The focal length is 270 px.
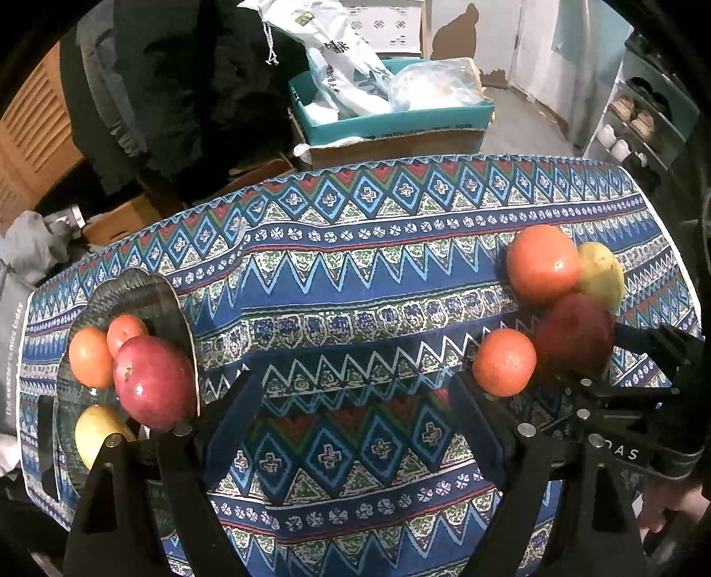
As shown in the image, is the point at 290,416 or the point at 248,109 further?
the point at 248,109

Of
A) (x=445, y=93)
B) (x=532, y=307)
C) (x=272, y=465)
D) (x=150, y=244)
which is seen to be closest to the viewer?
(x=272, y=465)

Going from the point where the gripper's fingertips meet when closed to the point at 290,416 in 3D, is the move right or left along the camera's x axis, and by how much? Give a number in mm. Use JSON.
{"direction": "left", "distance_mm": 39}

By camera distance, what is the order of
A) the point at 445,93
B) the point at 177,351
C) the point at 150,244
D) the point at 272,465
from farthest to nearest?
1. the point at 445,93
2. the point at 150,244
3. the point at 177,351
4. the point at 272,465

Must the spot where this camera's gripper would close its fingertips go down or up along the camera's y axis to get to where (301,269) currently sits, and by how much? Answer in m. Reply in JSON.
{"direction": "up", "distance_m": 0.057}

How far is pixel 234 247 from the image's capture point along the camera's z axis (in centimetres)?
22.5

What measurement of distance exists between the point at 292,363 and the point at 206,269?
0.134 meters

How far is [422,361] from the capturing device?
0.184m

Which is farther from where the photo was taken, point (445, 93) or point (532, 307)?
point (445, 93)

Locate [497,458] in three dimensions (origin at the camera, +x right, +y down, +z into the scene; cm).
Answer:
(4.2, 4.7, 6.2)

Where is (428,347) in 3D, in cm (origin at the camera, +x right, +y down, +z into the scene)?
(5.4, 3.5, 19.0)

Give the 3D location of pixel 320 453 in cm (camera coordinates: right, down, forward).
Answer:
(-2.1, 9.4, 14.7)

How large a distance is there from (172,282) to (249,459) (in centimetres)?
18.7

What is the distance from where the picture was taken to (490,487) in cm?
13.9

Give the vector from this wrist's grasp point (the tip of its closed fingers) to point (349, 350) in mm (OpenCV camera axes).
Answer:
(-3, 0, 51)

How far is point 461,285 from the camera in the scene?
212mm

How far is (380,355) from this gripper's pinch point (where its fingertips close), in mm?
56

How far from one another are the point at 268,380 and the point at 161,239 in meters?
0.213

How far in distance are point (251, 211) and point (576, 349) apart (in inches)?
10.82

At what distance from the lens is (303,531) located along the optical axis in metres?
0.119

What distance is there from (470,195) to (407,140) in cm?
23.2

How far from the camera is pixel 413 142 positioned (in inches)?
15.98

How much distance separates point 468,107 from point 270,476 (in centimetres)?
55.6

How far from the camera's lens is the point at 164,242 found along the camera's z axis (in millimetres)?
241

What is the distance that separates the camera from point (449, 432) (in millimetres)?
162

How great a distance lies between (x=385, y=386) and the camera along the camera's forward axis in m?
0.175

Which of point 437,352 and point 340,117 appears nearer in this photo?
point 437,352
